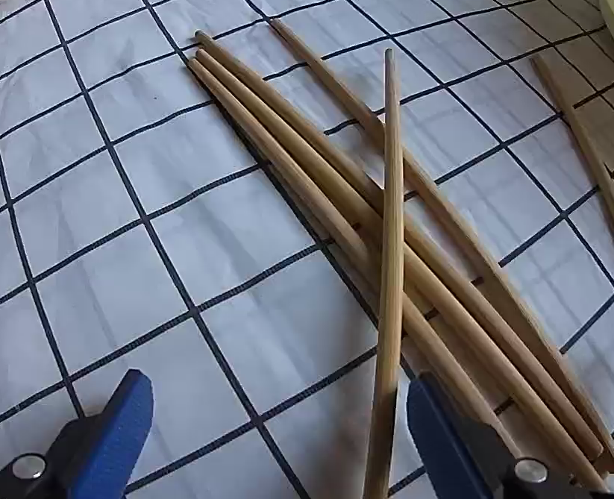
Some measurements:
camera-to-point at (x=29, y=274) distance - 0.139 metres
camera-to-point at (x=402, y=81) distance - 0.190 metres
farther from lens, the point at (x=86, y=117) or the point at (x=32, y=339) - the point at (x=86, y=117)
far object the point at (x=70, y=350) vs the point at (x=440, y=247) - the point at (x=440, y=247)
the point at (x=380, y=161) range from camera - 0.167 metres
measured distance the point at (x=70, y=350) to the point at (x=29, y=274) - 0.034 metres
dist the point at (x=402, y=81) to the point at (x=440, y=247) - 0.082 metres
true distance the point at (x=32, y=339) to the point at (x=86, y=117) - 0.095 metres
